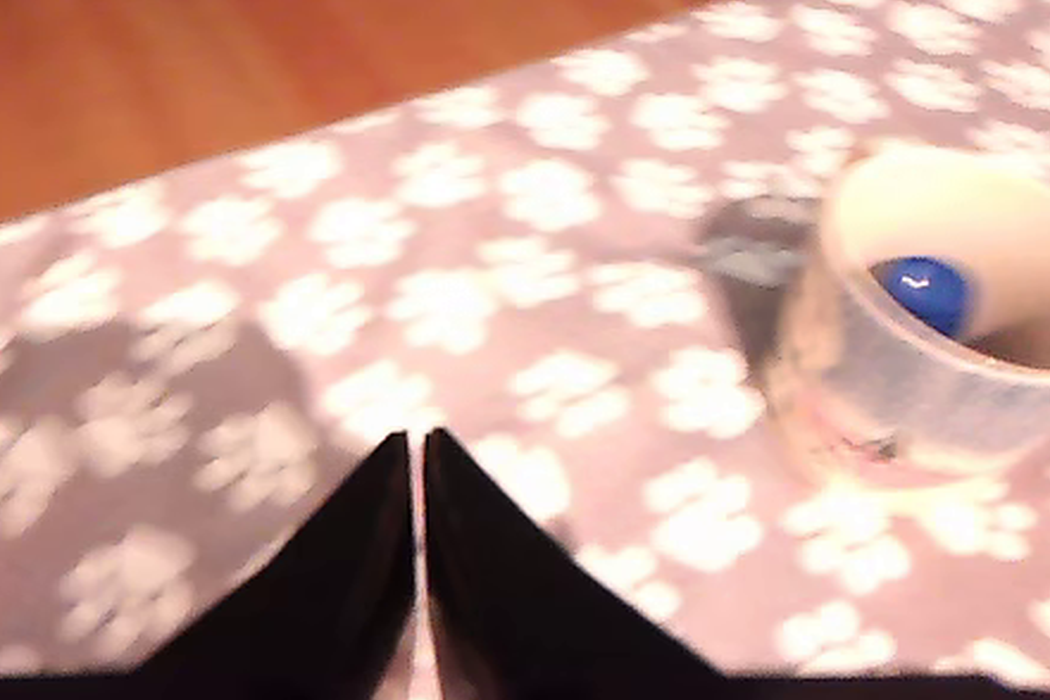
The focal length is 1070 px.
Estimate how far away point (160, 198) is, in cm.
38.8
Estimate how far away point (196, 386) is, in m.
0.34
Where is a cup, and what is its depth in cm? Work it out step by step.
Location: (884, 405)
Endpoints: (906, 492), (1006, 169)
Span in pixels = √((1006 − 906)² + (492 − 169)²) = 338 px
Physical span ≈ 9.7 cm
Depth = focal length × physical span / span in pixels = 1070 × 9.7 / 338 = 30.7 cm
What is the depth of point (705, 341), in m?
0.35
